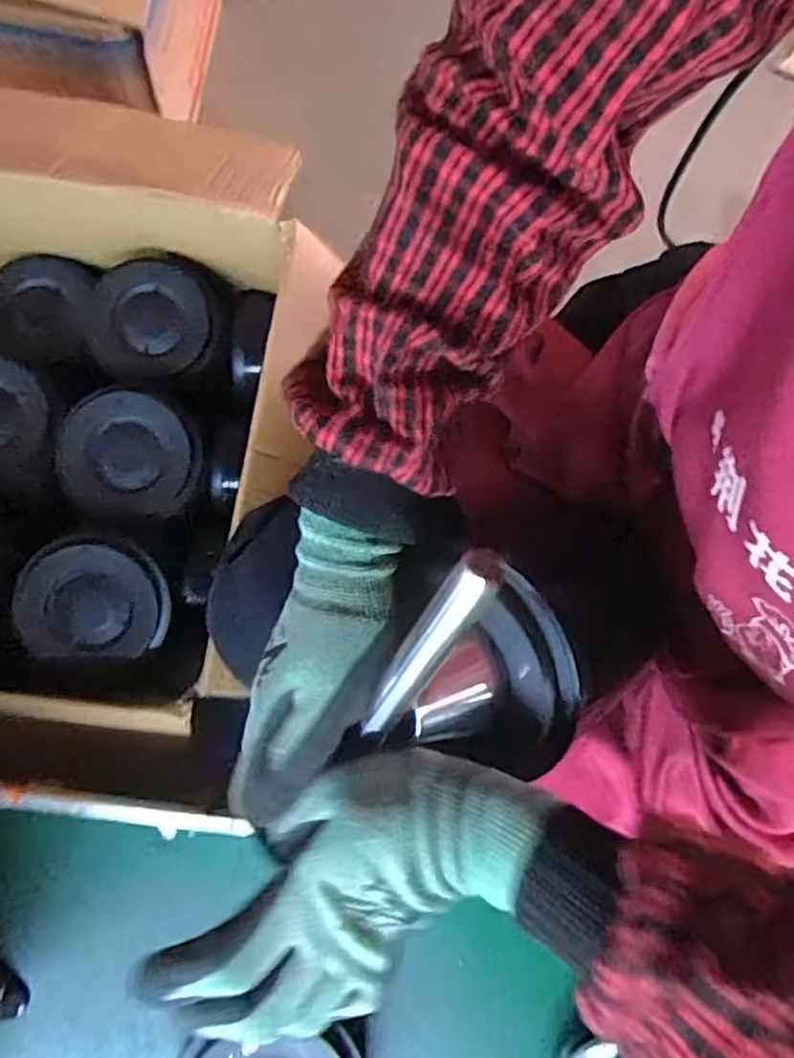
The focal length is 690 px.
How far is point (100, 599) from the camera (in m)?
0.561
